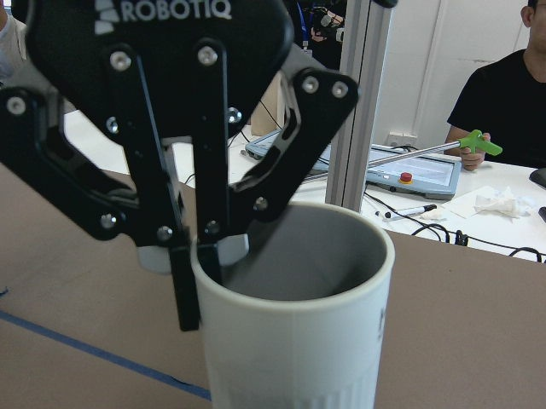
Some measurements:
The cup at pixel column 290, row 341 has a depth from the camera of 0.136 m.
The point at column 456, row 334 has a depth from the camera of 0.503 m.
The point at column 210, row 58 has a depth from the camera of 0.125 m.
